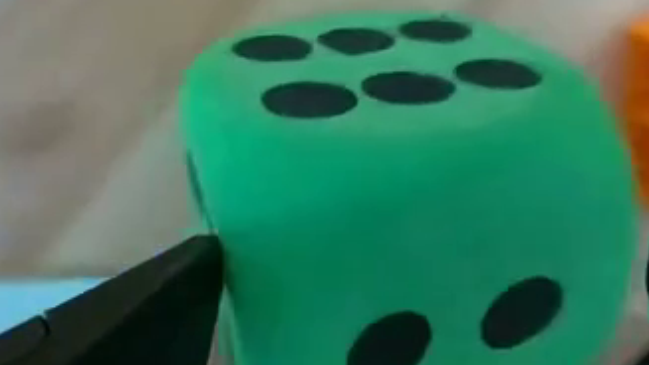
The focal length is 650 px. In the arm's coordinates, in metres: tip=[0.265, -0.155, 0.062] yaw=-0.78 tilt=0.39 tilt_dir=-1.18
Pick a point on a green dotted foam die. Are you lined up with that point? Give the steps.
Green dotted foam die: at (413, 177)
Going straight down, the gripper lands at: (442, 258)
Error right in the image ≈ -0.006 m
Error up in the image ≈ 0.018 m
Image right, in the arm's axes = (cos(yaw), sin(yaw)) = (cos(-0.78), sin(-0.78)) = (0.711, -0.703)
Image up, in the arm's axes = (-sin(yaw), cos(yaw)) = (0.703, 0.711)
Move = error right × image right + error up × image up = -0.006 × (0.711, -0.703) + 0.018 × (0.703, 0.711) = (0.008, 0.017) m
Goal = tip + move = (0.265, -0.155) + (0.008, 0.017) = (0.273, -0.138) m
Length of the move = √(0.008² + 0.017²) = 0.019 m
Lined up (within 0.02 m)? 0.019 < 0.02, so yes
